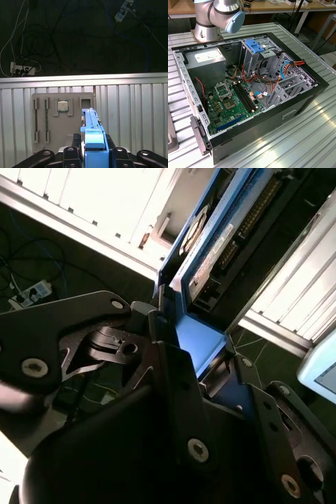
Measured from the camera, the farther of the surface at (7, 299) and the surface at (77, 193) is the surface at (7, 299).
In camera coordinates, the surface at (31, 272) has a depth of 1.32 m.
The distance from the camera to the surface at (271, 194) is 0.12 m.
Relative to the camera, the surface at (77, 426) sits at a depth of 0.06 m.
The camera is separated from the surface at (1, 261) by 1.30 m.
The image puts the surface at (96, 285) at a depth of 1.36 m.
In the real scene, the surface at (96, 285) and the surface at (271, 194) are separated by 1.32 m, point to point.
